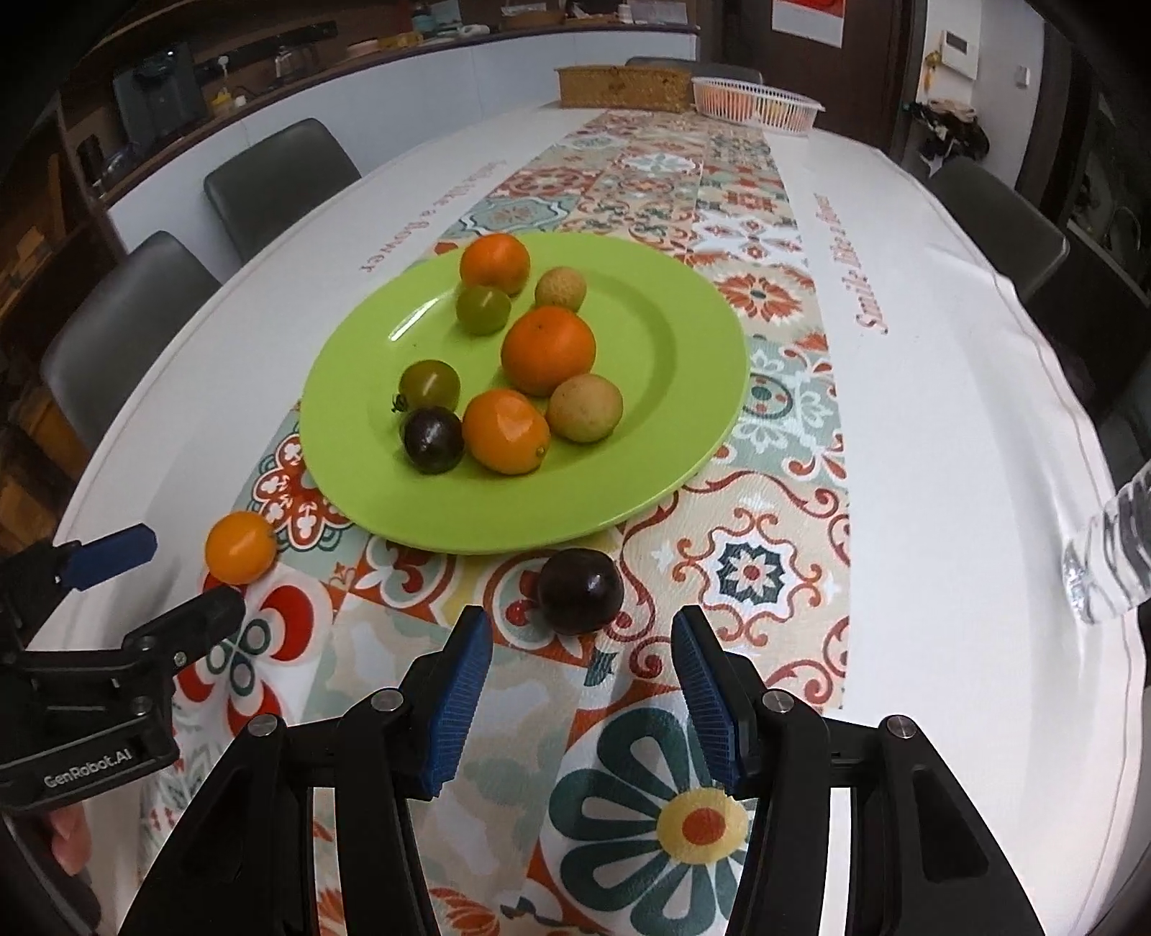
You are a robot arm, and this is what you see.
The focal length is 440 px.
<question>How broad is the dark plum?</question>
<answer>1.1 inches</answer>
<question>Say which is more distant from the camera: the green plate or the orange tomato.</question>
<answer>The green plate</answer>
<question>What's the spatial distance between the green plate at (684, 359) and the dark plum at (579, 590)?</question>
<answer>4.7 inches</answer>
